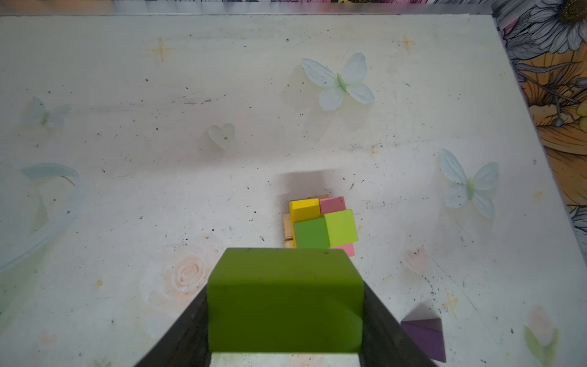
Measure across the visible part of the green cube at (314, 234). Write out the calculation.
Physical span: about 3.1 cm
Edge pixels: (295, 237), (327, 232)
Apparent span = sqrt((327 - 295)^2 + (237 - 232)^2) = 32 px
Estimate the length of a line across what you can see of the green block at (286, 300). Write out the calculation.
Physical span: about 6.1 cm
Edge pixels: (207, 300), (362, 301)
Apparent span = sqrt((362 - 207)^2 + (301 - 300)^2) = 155 px
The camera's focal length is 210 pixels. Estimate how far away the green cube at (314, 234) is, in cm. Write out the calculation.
Distance from the camera = focal length * physical span / apparent span = 210 * 3.1 / 32 = 20.3 cm
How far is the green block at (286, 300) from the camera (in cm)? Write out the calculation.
Distance from the camera = focal length * physical span / apparent span = 210 * 6.1 / 155 = 8.3 cm
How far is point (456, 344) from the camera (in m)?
0.259
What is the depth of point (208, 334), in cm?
8.1
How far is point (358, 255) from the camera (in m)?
0.260
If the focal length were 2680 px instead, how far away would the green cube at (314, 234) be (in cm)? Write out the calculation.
Distance from the camera = focal length * physical span / apparent span = 2680 * 3.1 / 32 = 259.6 cm
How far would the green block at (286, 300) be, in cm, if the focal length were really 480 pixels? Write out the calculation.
Distance from the camera = focal length * physical span / apparent span = 480 * 6.1 / 155 = 18.9 cm
